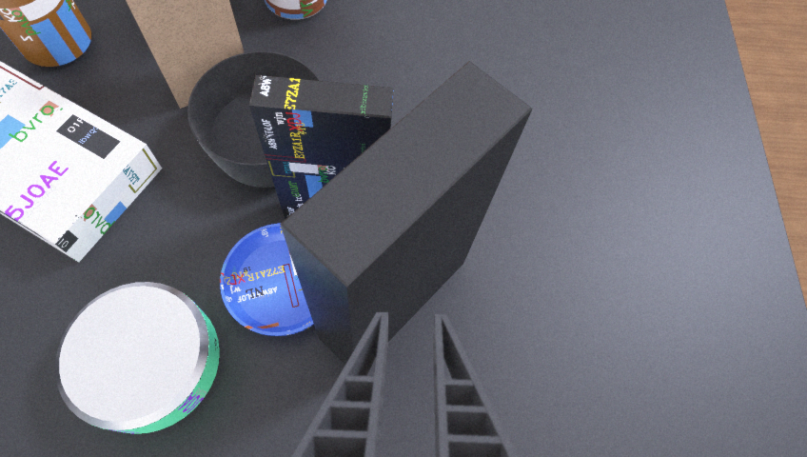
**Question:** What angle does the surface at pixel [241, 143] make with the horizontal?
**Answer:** 0°.

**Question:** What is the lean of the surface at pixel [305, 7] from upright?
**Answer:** 0°.

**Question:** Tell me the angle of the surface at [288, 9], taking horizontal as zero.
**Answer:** 90°.

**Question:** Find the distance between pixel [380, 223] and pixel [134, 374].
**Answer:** 20.1 cm.

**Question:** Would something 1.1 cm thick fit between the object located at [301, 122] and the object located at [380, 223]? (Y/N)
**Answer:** Y.

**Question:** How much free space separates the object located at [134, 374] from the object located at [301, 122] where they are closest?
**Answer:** 8.1 cm.

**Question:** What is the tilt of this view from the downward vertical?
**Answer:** 24°.

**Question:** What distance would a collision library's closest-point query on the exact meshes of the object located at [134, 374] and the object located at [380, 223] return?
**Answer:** 6.2 cm.

